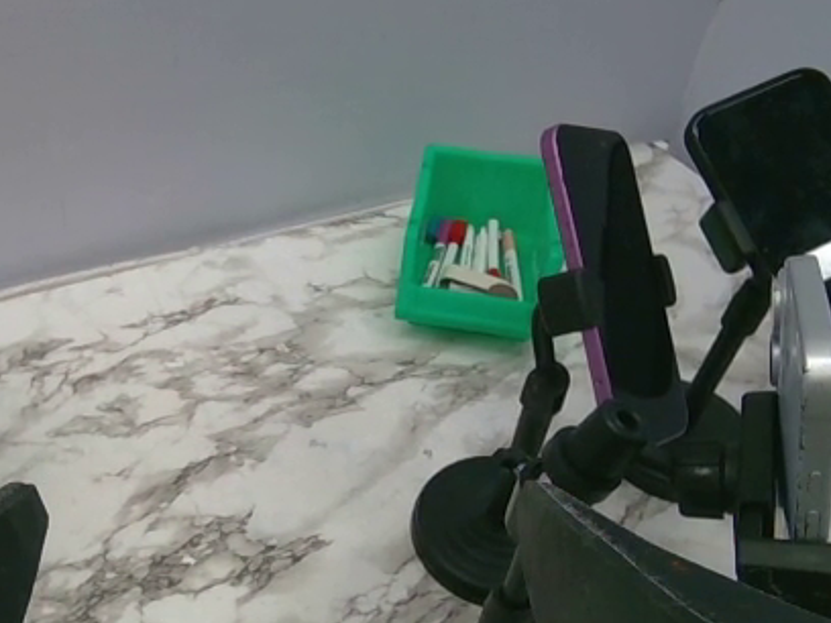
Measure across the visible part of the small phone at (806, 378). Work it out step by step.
True size ≈ 7.6 cm
Edge pixels: (800, 257), (815, 538)
Size in pixels = √((815 − 800)² + (538 − 257)²) = 281 px
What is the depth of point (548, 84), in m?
0.79
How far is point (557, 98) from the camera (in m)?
0.80
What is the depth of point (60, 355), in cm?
63.3
